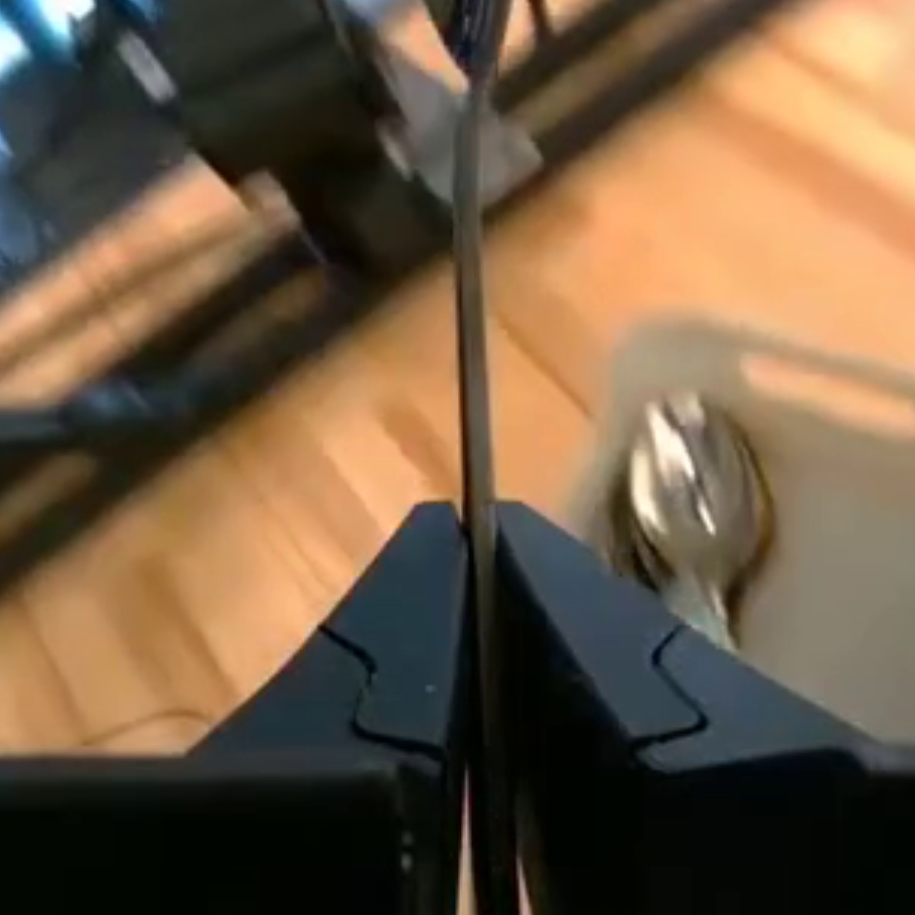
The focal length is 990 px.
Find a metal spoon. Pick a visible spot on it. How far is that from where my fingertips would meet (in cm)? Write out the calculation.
Where the fingertips would meet: at (489, 554), depth ≈ 10.9 cm
Metal spoon: at (690, 493), depth ≈ 33.9 cm
Ahead = object depth - fingertip depth = 33.9 - 10.9 = 23.0 cm
Right of the fingertips ≈ 9.2 cm
Down from the fingertips ≈ 1.8 cm
Distance = √(ahead² + right² + down²) = √(23.0² + 9.2² + 1.8²) = 24.8 cm
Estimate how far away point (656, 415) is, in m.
0.358
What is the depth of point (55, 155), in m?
2.014
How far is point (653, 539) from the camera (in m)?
0.338
